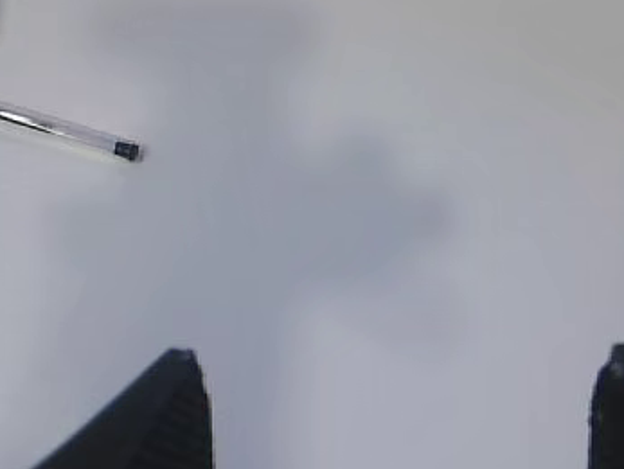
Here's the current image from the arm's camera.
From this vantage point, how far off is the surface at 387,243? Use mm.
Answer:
~407 mm
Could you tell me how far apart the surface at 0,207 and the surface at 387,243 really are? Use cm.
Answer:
~17.2 cm
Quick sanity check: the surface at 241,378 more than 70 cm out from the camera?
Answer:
no
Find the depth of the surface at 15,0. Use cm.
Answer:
~43.2 cm
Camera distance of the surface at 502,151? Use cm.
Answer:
~41.8 cm
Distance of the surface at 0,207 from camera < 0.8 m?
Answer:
yes
